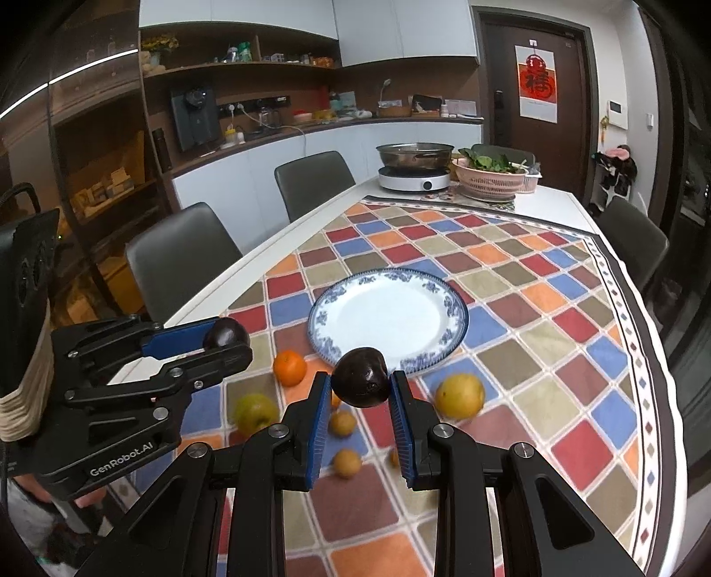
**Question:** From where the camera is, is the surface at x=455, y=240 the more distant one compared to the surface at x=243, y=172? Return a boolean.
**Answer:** false

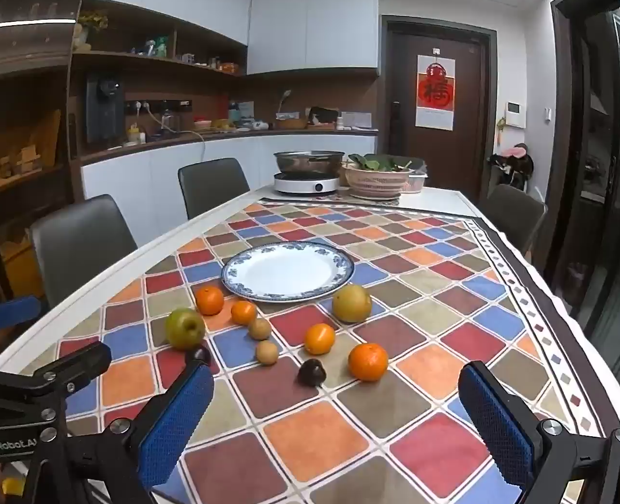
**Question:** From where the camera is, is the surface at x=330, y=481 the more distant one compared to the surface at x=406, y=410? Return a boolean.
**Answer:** false

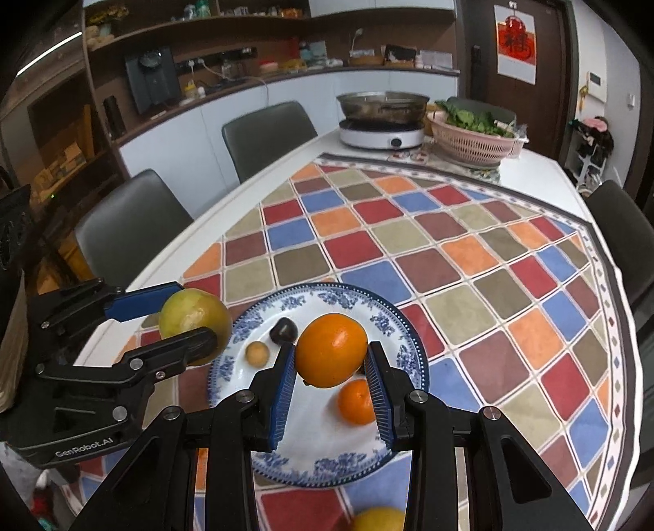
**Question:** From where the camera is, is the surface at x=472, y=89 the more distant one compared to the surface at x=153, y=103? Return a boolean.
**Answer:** true

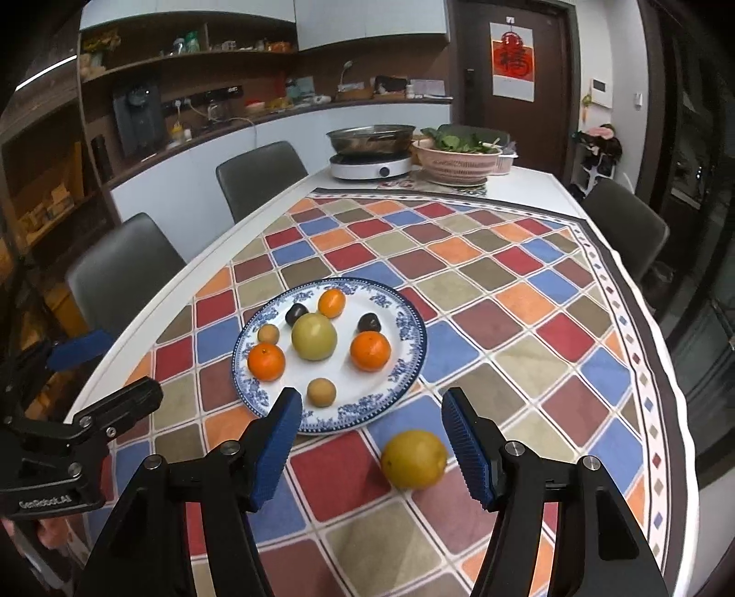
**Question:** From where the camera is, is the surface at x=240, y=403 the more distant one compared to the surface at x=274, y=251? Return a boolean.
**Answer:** false

